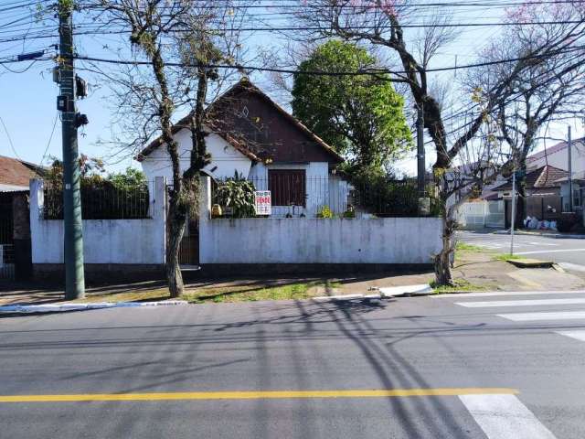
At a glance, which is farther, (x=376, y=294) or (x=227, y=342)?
(x=376, y=294)

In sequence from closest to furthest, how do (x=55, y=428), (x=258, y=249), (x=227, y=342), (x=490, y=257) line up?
1. (x=55, y=428)
2. (x=227, y=342)
3. (x=258, y=249)
4. (x=490, y=257)

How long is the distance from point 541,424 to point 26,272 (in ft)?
46.4

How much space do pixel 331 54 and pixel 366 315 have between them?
14.0 metres

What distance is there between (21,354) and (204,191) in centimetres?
792

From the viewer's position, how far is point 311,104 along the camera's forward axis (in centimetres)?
2227

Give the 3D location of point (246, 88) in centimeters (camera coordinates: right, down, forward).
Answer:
(-127, -360, 1372)

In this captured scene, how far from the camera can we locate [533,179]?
41.6m

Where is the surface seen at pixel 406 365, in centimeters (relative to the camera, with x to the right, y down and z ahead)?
(126, 161, 552)

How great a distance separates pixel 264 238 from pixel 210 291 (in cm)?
273

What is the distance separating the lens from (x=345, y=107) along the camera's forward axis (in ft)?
72.6

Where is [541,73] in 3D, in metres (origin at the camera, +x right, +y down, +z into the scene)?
(7.69, -4.50, 15.41)

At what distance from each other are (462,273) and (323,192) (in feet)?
17.4

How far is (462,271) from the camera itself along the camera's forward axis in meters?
13.8

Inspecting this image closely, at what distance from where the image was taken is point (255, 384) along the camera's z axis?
504cm

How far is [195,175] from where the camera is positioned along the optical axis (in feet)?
37.5

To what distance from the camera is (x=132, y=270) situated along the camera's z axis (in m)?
13.8

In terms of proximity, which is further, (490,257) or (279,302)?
(490,257)

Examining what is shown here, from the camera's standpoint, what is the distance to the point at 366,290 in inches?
456

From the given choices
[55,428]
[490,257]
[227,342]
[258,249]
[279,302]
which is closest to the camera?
[55,428]

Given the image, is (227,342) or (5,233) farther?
(5,233)

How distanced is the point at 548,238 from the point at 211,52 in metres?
23.5

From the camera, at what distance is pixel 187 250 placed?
14164mm
